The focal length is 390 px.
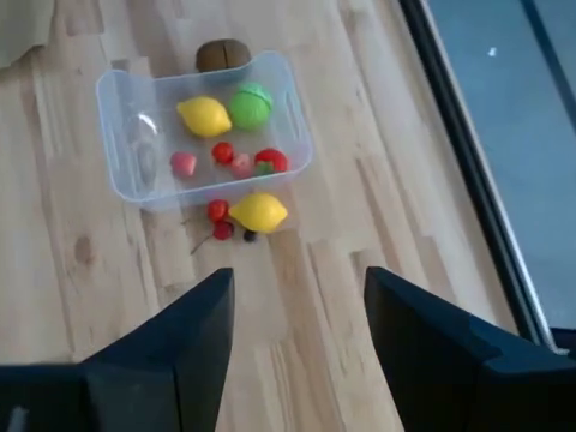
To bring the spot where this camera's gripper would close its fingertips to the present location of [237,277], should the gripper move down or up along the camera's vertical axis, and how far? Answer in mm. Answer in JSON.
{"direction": "down", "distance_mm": 50}

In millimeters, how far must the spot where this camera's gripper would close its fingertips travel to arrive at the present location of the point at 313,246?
356

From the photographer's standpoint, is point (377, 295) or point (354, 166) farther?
point (354, 166)

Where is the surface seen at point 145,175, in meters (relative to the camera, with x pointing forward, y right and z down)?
(0.437, -0.163, -0.046)

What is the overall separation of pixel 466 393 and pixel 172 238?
1.311 ft

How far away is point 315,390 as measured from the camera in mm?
428

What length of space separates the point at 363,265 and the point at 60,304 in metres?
0.34

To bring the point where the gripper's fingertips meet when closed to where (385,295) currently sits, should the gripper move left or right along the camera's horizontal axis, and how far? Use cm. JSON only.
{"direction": "right", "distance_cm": 1.8}

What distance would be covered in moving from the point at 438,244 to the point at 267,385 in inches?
10.64

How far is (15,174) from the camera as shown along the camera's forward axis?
40.6 centimetres

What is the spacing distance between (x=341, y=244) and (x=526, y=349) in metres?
0.41

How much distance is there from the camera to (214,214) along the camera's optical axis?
43.5 cm

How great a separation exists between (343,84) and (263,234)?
0.760ft

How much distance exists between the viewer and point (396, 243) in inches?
19.22

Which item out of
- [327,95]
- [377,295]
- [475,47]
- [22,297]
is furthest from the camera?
[475,47]

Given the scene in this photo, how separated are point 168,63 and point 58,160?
6.93 inches

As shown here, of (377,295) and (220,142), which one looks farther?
(220,142)

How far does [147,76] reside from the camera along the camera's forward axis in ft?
1.52

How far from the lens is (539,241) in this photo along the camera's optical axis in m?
1.53

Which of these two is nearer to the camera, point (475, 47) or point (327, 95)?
point (327, 95)

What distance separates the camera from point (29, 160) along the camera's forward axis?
413mm

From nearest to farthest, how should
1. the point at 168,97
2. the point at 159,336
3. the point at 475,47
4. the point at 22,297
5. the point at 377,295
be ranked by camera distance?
the point at 159,336 < the point at 377,295 < the point at 22,297 < the point at 168,97 < the point at 475,47

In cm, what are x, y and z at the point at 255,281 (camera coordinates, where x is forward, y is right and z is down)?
(44.0, -3.8, 7.4)

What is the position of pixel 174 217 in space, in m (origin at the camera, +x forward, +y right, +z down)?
(0.435, -0.129, 0.002)

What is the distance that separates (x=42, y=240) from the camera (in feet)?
1.31

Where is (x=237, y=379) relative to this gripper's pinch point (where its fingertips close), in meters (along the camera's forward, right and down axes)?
(0.302, -0.059, 0.155)

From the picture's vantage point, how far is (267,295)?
43.9 cm
